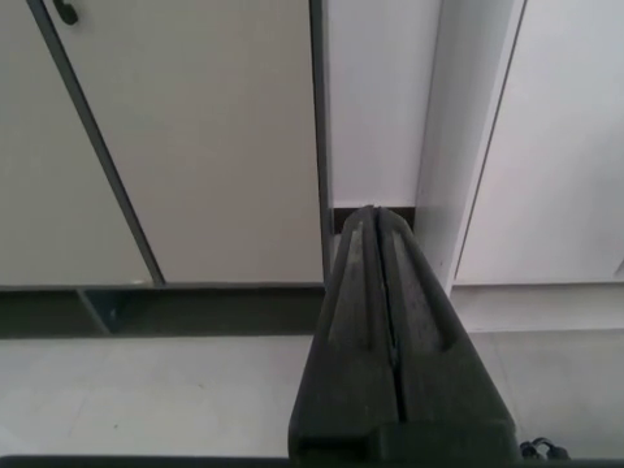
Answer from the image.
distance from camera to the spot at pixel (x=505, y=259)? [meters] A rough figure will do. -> From the lens, the spot at pixel (x=505, y=259) is about 0.55m away.
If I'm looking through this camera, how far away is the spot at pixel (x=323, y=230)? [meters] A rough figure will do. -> From the lens, the spot at pixel (x=323, y=230) is about 0.54m away.
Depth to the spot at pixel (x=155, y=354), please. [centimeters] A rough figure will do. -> From the lens, the spot at pixel (x=155, y=354) is about 68cm away.
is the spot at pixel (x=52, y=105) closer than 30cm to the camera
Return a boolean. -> false
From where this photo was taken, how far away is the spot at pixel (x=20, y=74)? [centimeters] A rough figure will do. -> The depth of the spot at pixel (x=20, y=74) is 41cm.
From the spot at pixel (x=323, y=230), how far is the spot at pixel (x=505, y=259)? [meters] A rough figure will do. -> Measured point to point, the spot at pixel (x=323, y=230) and the spot at pixel (x=505, y=259) are 0.25m apart.
